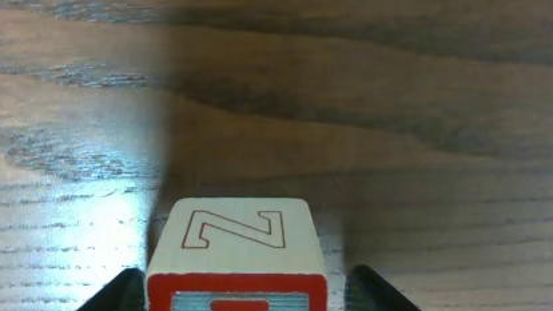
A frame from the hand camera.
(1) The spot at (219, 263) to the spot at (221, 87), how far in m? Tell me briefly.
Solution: 0.037 m
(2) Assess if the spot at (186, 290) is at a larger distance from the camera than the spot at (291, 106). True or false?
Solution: false
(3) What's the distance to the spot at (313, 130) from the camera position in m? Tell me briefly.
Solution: Looks like 0.094 m.
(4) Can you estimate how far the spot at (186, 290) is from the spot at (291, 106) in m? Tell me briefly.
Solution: 0.043 m
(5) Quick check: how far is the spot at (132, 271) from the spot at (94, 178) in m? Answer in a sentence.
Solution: I'd say 0.023 m.
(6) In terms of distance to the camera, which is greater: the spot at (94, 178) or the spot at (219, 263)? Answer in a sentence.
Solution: The spot at (94, 178), it's more distant.
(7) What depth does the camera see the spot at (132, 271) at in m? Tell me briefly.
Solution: 0.091 m or so.
